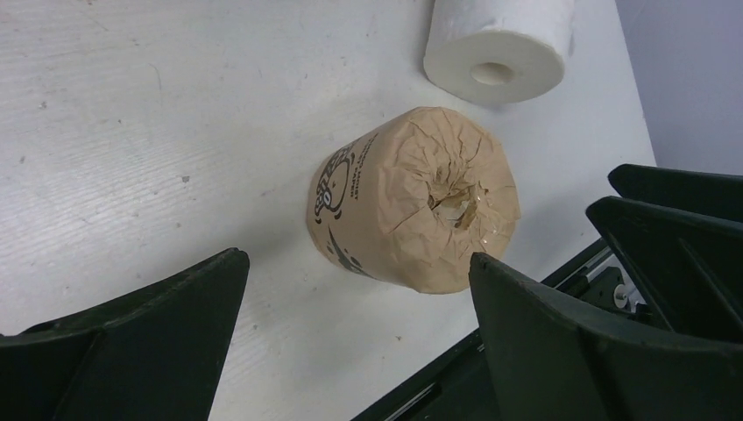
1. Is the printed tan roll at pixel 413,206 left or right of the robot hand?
Right.
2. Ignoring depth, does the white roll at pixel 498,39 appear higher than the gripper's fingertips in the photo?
Yes.
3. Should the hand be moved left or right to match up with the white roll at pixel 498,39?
Right.
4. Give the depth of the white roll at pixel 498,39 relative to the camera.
~27 cm.
